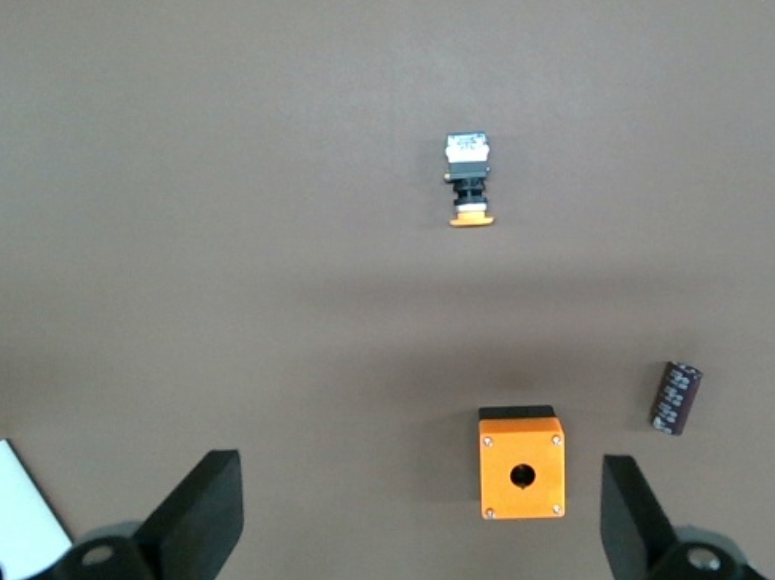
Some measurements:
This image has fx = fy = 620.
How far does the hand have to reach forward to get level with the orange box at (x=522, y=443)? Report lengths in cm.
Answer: 34.6 cm
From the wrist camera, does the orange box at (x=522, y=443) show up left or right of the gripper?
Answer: Right
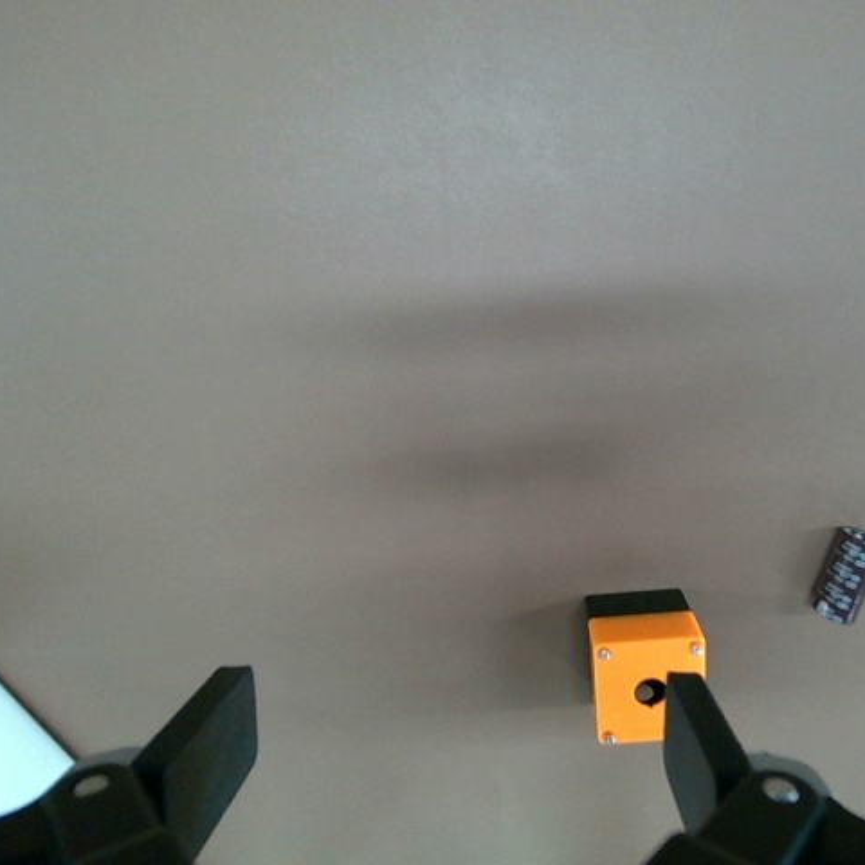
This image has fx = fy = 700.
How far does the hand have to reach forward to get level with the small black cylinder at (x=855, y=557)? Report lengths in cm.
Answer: 29.8 cm
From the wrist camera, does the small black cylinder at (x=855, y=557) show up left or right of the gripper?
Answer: Right
